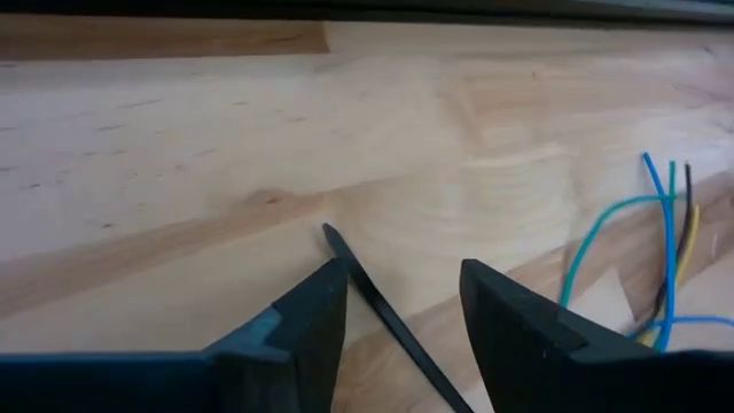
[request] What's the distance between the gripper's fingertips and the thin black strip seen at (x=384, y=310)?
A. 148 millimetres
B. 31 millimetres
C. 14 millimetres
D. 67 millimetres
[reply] C.
